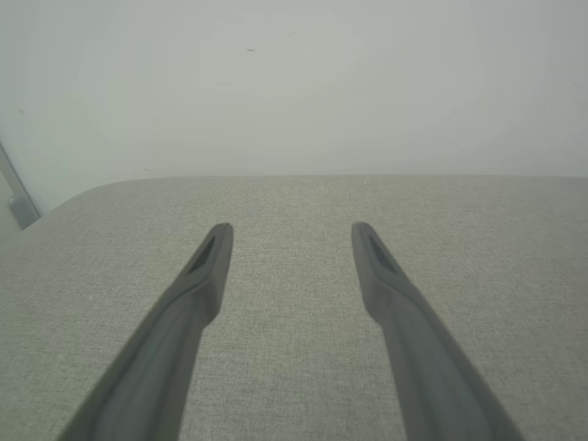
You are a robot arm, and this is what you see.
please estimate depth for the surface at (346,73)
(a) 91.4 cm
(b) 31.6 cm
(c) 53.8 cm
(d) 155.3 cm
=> c
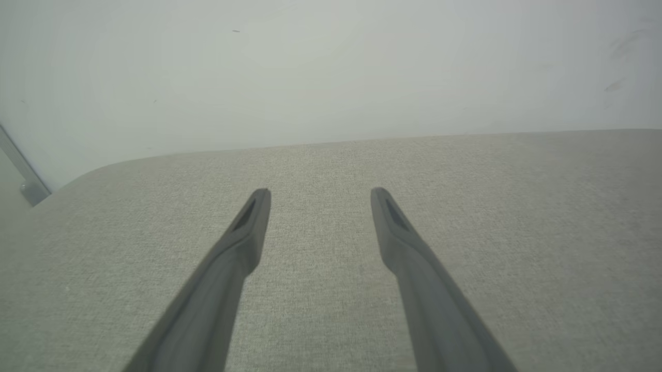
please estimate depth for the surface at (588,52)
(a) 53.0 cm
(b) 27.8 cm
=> a
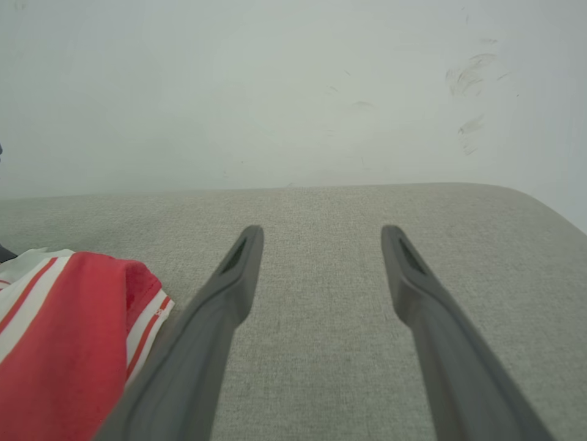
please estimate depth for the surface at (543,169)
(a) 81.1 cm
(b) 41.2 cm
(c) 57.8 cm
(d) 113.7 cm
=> c
